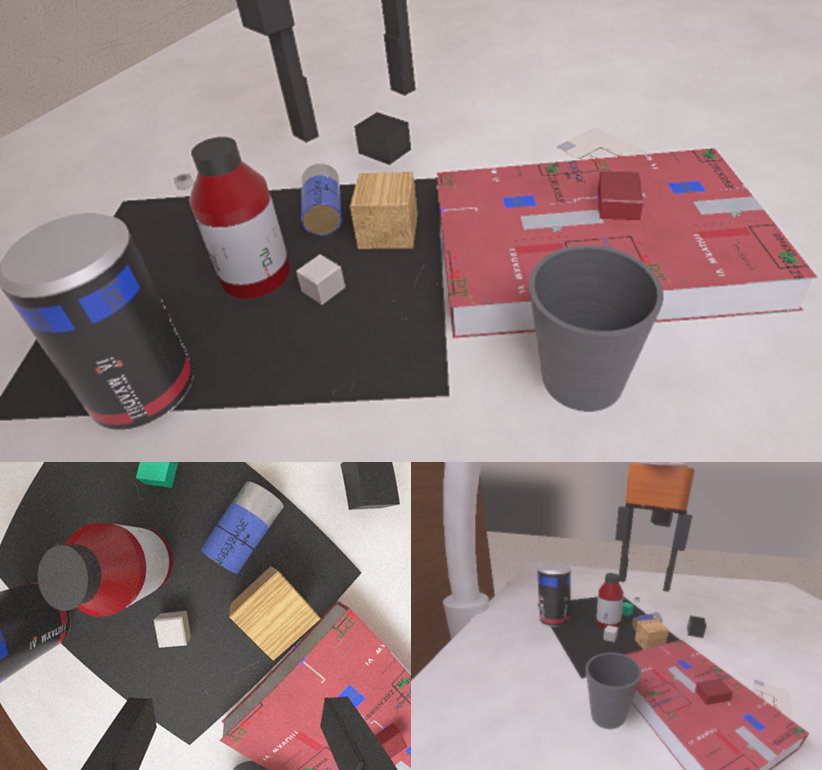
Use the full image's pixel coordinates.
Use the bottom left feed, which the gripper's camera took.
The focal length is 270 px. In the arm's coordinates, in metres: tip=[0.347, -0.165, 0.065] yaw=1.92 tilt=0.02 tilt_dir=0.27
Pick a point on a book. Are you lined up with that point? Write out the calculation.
Book: pixel (334, 670)
Going straight down, the gripper lands at: (238, 626)
Error right in the picture ≈ 0.078 m
Error up in the picture ≈ -0.029 m
Picture right, in the arm's axes = (cos(yaw), sin(yaw)) = (cos(1.92), sin(1.92)) = (-0.342, 0.940)
Picture up, in the arm's axes = (-sin(yaw), cos(yaw)) = (-0.940, -0.342)
Move = error right · picture right + error up · picture up = 0.078 · (-0.342, 0.940) + (-0.029) · (-0.940, -0.342) = (0.001, 0.083) m
New position = tip + move = (0.347, -0.165) + (0.001, 0.083) = (0.348, -0.082) m
Distance to move = √(0.001² + 0.083²) = 0.083 m
Lined up (within 0.02 m)? 0.083 ≥ 0.02, so no
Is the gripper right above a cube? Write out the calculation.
Cube: pixel (272, 613)
Going straight down, the gripper lands at: (238, 626)
Error right in the picture ≈ 0.023 m
Error up in the picture ≈ 0.022 m
Picture right, in the arm's axes = (cos(yaw), sin(yaw)) = (cos(1.92), sin(1.92)) = (-0.342, 0.940)
Picture up, in the arm's axes = (-sin(yaw), cos(yaw)) = (-0.940, -0.342)
Move = error right · picture right + error up · picture up = 0.023 · (-0.342, 0.940) + 0.022 · (-0.940, -0.342) = (-0.029, 0.014) m
New position = tip + move = (0.347, -0.165) + (-0.029, 0.014) = (0.318, -0.151) m
Distance to move = √((-0.029)² + 0.014²) = 0.032 m
Lined up (within 0.02 m)? 0.032 ≥ 0.02, so no
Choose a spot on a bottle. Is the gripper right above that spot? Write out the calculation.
Bottle: pixel (105, 568)
Going straight down, the gripper lands at: (238, 626)
Error right in the picture ≈ -0.064 m
Error up in the picture ≈ 0.058 m
Picture right, in the arm's axes = (cos(yaw), sin(yaw)) = (cos(1.92), sin(1.92)) = (-0.342, 0.940)
Picture up, in the arm's axes = (-sin(yaw), cos(yaw)) = (-0.940, -0.342)
Move = error right · picture right + error up · picture up = -0.064 · (-0.342, 0.940) + 0.058 · (-0.940, -0.342) = (-0.033, -0.080) m
New position = tip + move = (0.347, -0.165) + (-0.033, -0.080) = (0.314, -0.245) m
Distance to move = √((-0.033)² + (-0.080)²) = 0.087 m
Lined up (within 0.02 m)? 0.087 ≥ 0.02, so no
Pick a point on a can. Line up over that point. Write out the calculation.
Can: pixel (7, 635)
Going straight down, the gripper lands at: (238, 626)
Error right in the picture ≈ -0.156 m
Error up in the picture ≈ 0.019 m, ignoring height (the point only appears below the landing spot because of the viewpoint)
Picture right, in the arm's axes = (cos(yaw), sin(yaw)) = (cos(1.92), sin(1.92)) = (-0.342, 0.940)
Picture up, in the arm's axes = (-sin(yaw), cos(yaw)) = (-0.940, -0.342)
Move = error right · picture right + error up · picture up = -0.156 · (-0.342, 0.940) + 0.019 · (-0.940, -0.342) = (0.035, -0.153) m
New position = tip + move = (0.347, -0.165) + (0.035, -0.153) = (0.382, -0.318) m
Distance to move = √(0.035² + (-0.153)²) = 0.157 m
Already lined up (within 0.02 m)? 0.157 ≥ 0.02, so no
